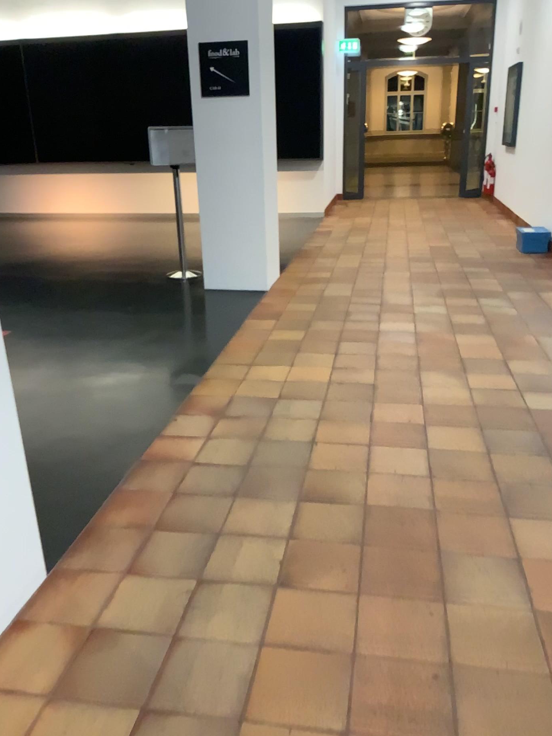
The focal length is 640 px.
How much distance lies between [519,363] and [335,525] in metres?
2.03

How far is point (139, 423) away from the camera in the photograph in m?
3.15

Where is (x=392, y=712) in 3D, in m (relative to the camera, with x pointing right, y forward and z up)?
(0.28, 1.56, -0.83)

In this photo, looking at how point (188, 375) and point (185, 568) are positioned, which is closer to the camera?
point (185, 568)

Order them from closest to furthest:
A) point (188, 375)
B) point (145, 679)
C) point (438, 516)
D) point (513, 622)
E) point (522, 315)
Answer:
point (145, 679)
point (513, 622)
point (438, 516)
point (188, 375)
point (522, 315)

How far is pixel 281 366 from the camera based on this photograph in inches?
152

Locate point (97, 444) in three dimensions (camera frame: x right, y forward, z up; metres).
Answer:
(-0.82, 2.95, -0.35)

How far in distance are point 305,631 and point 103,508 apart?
1.00m

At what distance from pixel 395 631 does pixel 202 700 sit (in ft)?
1.85

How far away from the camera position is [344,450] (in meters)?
2.84

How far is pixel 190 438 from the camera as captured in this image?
299 cm

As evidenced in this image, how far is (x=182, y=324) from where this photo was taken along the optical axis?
187 inches

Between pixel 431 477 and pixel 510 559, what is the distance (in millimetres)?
546

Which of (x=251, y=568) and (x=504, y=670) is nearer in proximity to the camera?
(x=504, y=670)

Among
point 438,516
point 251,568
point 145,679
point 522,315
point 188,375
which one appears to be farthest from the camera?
point 522,315

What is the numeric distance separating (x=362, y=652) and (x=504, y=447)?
1.40 metres

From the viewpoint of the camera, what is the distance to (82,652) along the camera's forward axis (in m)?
1.76

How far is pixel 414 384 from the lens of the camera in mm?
3534

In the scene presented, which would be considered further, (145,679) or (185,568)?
(185,568)

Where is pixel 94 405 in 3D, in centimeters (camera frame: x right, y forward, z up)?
(-95, 337, -20)

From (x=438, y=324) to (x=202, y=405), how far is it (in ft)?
6.61

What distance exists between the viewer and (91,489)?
2.58 meters

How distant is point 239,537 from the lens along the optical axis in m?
2.25
